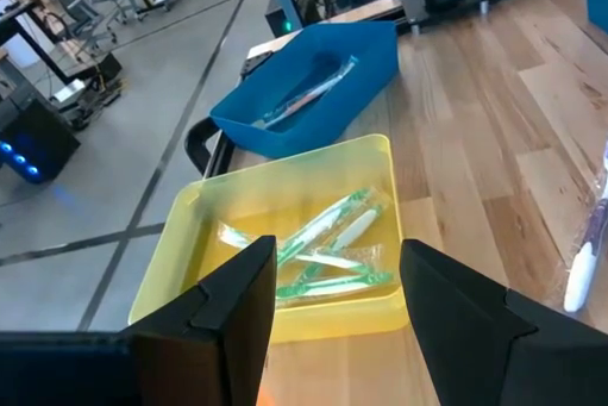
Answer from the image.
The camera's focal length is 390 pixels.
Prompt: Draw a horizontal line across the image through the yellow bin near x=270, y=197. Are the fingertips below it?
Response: yes

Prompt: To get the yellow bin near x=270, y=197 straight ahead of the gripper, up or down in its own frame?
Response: down

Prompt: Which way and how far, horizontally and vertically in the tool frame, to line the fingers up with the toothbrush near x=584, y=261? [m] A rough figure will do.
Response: 0.20 m to the right, then 0.09 m down

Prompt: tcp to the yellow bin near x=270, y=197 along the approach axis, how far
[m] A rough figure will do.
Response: 0.34 m

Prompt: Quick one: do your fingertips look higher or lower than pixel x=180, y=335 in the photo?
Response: higher

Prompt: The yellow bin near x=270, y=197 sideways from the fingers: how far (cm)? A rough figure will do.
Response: 5 cm to the left

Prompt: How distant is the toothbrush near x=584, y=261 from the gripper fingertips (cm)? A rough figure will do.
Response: 27 cm

